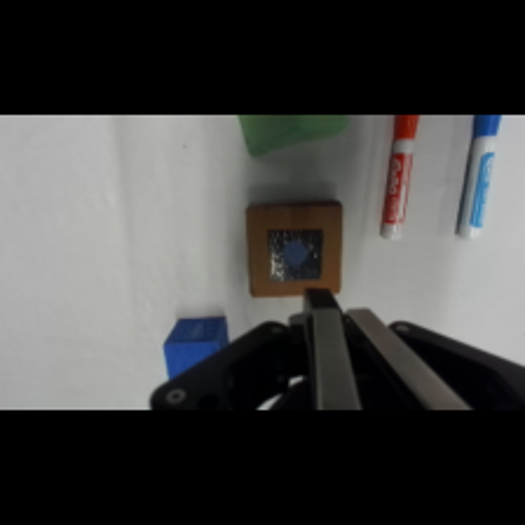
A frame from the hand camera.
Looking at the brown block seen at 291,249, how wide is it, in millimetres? Approx. 89 mm
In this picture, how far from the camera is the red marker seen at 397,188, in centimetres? Approx. 28.5 cm
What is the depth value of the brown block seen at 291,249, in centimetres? Approx. 27.6 cm
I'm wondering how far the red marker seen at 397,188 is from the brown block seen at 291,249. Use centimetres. Approx. 12.4 cm
